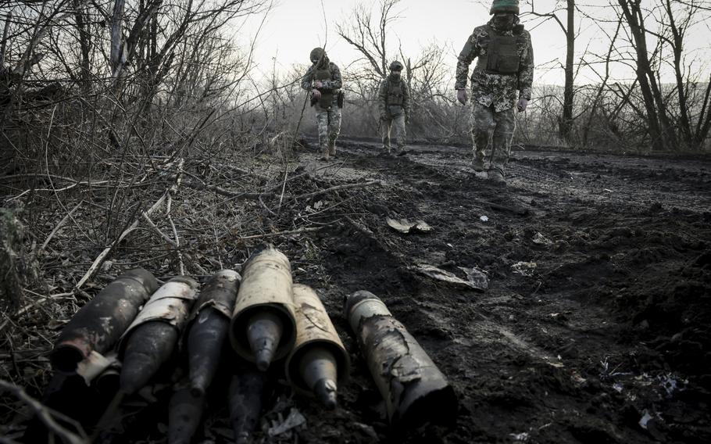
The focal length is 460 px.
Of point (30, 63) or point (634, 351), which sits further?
point (30, 63)

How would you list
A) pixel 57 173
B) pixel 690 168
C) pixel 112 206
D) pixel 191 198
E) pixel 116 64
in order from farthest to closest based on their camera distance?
pixel 690 168 → pixel 116 64 → pixel 191 198 → pixel 57 173 → pixel 112 206

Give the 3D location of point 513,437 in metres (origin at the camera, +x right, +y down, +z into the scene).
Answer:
(0.60, 0.81, 1.72)

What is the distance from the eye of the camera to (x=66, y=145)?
3.82 meters

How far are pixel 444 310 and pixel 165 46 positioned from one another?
14.3 feet

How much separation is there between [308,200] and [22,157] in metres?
2.56

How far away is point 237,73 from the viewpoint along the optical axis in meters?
5.92

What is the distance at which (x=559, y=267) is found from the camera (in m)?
3.35

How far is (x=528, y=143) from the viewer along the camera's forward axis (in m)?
13.5

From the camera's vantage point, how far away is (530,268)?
3469 millimetres

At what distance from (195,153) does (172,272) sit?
318 centimetres

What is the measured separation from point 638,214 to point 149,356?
460 cm

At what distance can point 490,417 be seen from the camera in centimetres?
184

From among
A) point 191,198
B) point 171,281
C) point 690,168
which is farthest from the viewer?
point 690,168

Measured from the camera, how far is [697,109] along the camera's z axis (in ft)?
35.7

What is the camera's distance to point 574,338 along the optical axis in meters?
2.48

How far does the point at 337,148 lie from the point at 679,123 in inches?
330

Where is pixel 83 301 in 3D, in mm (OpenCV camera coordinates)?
(-1515, 442, 2539)

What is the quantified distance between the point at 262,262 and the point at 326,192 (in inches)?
114

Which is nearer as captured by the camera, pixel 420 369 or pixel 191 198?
pixel 420 369

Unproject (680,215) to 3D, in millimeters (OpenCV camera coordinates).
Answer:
(3123, -64, 4379)

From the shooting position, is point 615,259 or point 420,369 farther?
point 615,259

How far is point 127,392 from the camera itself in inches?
61.3
